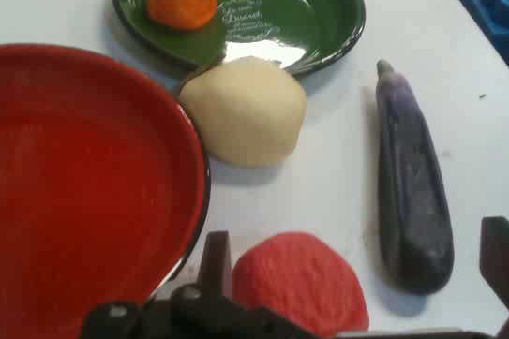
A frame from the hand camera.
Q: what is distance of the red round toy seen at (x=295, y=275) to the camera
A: The depth is 27.9 cm.
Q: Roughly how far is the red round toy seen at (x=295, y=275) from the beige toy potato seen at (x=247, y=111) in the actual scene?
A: Roughly 12.5 cm in a straight line.
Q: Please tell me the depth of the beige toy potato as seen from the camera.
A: Approximately 36.7 cm.
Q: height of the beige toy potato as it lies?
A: Its top is 6.3 cm up.
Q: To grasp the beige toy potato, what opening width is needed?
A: Something like 7.8 cm.
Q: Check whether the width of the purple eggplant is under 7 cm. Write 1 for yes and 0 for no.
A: 1
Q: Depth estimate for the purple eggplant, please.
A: The purple eggplant sits about 34.4 cm away.
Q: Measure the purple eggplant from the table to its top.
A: Its top is 3.8 cm up.
